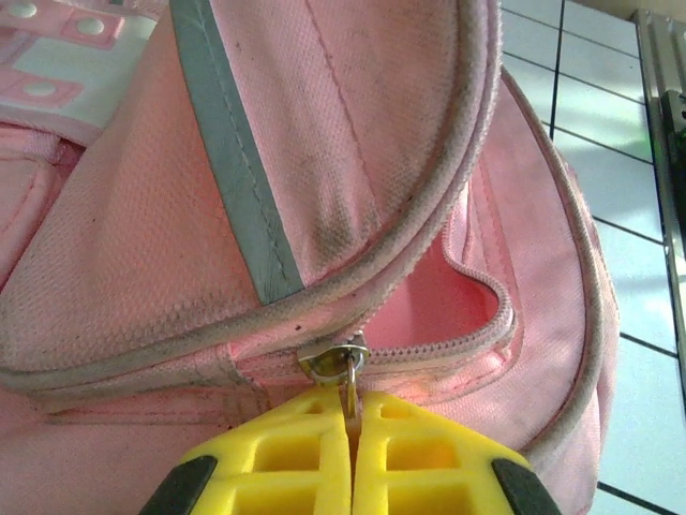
Let me know the depth of pixel <605, 199>. A rough figure will do. Answer in a sentence.
=> The depth is 35 cm.
Find the distance between pixel <267, 402> and pixel <32, 128>. A rough figure will do. Tell me briefly.
=> Just about 16 cm.
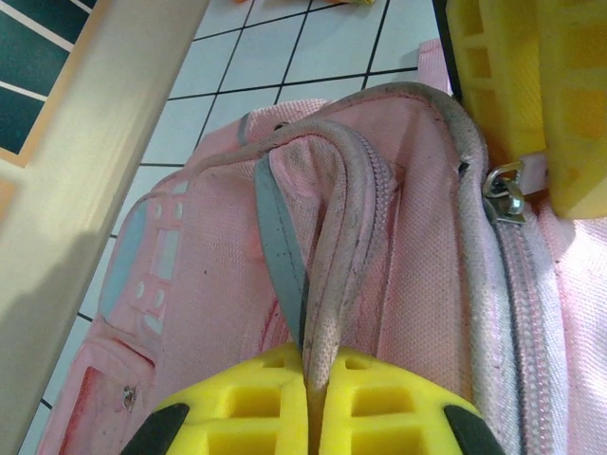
Let me know the depth of pixel <454, 192>. A rough figure will do. Answer in a sentence.
=> The depth is 10 cm.
Find the distance between pixel <324, 356> and pixel <446, 115>. A rough figure will do. Tell me briefly.
=> Just about 8 cm.
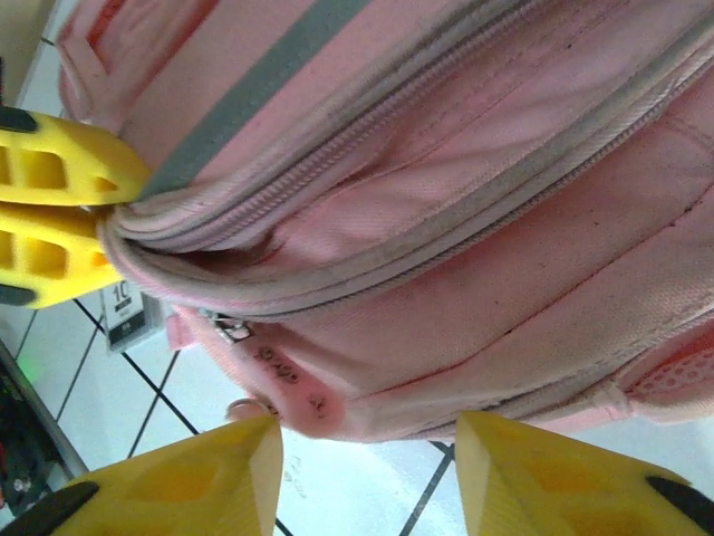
Let me know the depth of pixel <23, 178>. A rough figure will do. Answer in a sentence.
=> The depth is 12 cm.
Find the distance between pixel <109, 140> and pixel <308, 490>. A rough figure will do. Tell me briefly.
=> Just about 21 cm.
